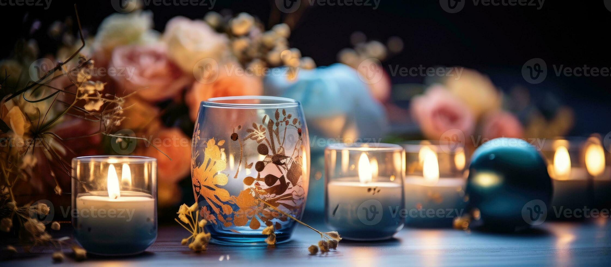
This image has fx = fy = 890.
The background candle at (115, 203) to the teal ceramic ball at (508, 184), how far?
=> about 30.4 cm
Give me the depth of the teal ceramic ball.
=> about 69.5 cm
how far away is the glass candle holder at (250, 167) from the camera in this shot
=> about 62.0 cm
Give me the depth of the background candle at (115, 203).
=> about 58.9 cm
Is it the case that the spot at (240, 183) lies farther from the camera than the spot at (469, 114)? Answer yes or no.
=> no
